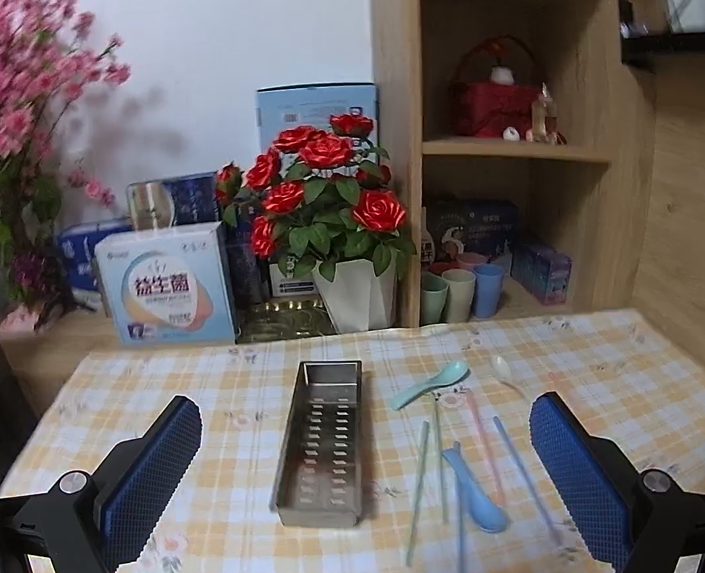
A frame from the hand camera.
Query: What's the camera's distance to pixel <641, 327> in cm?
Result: Maybe 71.5cm.
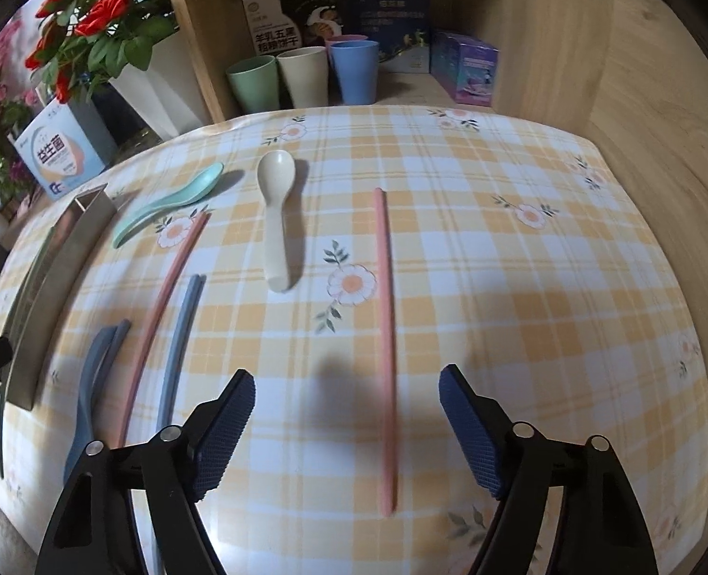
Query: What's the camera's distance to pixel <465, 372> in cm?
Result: Maybe 14.9cm.
